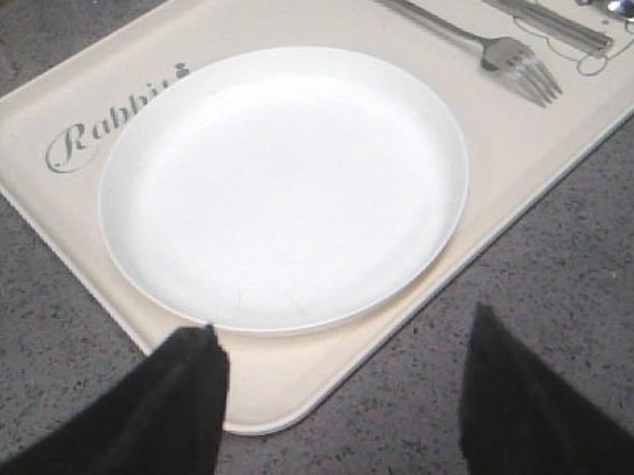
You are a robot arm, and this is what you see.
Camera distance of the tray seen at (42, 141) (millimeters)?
426 millimeters.
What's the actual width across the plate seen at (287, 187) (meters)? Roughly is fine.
0.18 meters.
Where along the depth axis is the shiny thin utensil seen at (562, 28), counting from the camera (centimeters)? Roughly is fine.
45 centimeters.
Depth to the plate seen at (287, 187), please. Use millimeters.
388 millimeters.
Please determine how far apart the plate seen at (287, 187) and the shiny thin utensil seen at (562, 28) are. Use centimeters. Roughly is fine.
20 centimeters.
